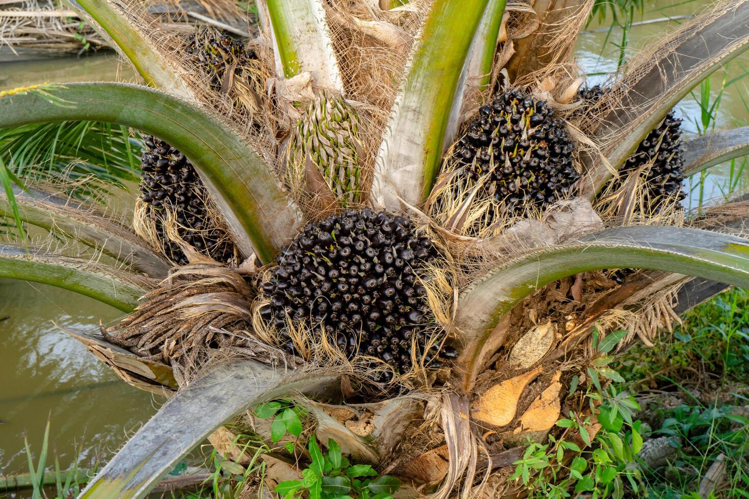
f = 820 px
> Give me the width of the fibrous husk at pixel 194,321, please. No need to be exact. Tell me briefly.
Close to 0.3 metres.
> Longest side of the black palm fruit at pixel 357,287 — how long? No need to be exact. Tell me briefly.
0.3 metres or so.
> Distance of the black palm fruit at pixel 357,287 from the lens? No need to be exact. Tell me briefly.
Close to 1.4 metres.
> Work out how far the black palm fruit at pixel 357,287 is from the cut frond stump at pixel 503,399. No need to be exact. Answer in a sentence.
I get 0.4 metres.
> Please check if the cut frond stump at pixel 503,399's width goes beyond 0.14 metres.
no
